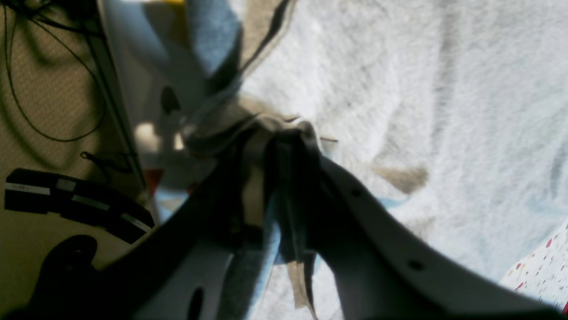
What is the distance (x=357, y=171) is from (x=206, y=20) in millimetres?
99

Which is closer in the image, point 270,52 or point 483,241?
point 270,52

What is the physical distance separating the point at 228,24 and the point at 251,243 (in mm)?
76

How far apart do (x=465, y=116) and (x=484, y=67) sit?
29 mm

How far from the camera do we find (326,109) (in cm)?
12.2

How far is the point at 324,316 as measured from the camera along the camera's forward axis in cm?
19.2

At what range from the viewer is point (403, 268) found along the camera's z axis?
2.18 inches

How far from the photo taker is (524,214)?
0.861 ft

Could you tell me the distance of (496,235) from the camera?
0.25 m

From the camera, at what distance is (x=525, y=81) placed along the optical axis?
17.8 centimetres

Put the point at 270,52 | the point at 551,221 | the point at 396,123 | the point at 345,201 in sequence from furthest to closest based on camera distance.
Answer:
the point at 551,221 > the point at 396,123 > the point at 270,52 > the point at 345,201

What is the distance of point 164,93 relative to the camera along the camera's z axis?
0.318 feet

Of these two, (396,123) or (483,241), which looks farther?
(483,241)

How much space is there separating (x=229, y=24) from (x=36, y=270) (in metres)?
1.09

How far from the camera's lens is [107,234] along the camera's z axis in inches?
33.26

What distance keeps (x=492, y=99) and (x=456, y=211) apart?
0.08m

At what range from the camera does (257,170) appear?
0.287 feet

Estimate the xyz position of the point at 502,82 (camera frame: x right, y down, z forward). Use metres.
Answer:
(0.134, -0.047, 0.169)

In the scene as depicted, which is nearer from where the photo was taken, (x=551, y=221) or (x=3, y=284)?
(x=551, y=221)

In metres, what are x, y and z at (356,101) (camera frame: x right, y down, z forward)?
(0.033, -0.027, 0.128)

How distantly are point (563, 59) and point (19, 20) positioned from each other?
88.0 cm

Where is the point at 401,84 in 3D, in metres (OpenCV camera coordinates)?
(0.059, -0.038, 0.139)

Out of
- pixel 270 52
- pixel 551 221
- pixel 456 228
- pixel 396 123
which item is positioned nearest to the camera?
pixel 270 52
